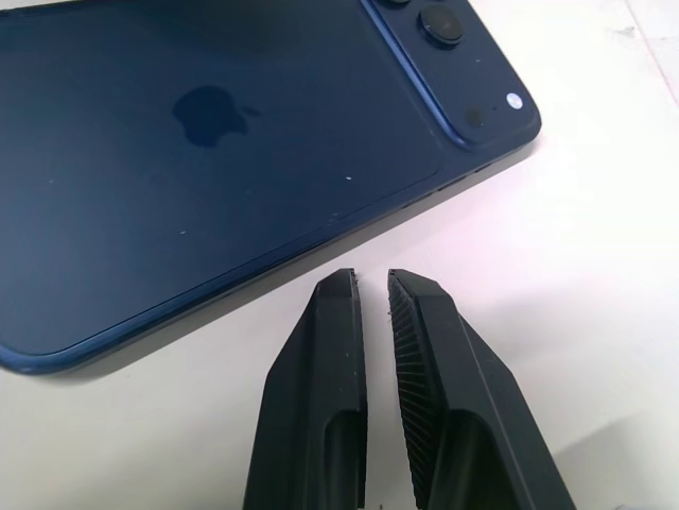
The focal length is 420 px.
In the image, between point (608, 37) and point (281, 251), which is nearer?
point (281, 251)

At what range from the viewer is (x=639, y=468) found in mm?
106

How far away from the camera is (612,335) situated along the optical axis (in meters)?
0.121

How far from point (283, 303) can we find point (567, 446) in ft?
0.257

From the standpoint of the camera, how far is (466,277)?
115mm

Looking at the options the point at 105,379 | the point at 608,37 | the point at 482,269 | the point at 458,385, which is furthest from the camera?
the point at 608,37

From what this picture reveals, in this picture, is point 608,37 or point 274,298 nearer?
point 274,298

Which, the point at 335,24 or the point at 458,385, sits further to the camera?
the point at 335,24

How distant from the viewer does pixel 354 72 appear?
11.5cm

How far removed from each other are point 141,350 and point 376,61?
96 millimetres

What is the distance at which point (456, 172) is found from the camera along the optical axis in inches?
4.58

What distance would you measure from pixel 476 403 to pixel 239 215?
60 mm

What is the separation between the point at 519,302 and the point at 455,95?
0.063 m

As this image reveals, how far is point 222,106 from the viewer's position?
9.8 centimetres

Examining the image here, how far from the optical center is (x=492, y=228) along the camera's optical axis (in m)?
0.122

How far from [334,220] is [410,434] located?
50 millimetres

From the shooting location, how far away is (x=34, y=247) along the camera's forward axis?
8.0 centimetres

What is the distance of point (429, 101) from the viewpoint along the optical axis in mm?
120

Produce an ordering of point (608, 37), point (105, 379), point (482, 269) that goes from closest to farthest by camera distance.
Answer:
point (105, 379) → point (482, 269) → point (608, 37)

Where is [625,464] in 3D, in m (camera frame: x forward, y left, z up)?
(0.105, -0.074, -0.053)

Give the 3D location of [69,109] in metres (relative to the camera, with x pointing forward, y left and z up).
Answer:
(0.090, 0.057, 0.031)

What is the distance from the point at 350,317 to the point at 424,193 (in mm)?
52

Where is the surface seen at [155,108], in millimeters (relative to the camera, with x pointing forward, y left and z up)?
(94, 40, 33)
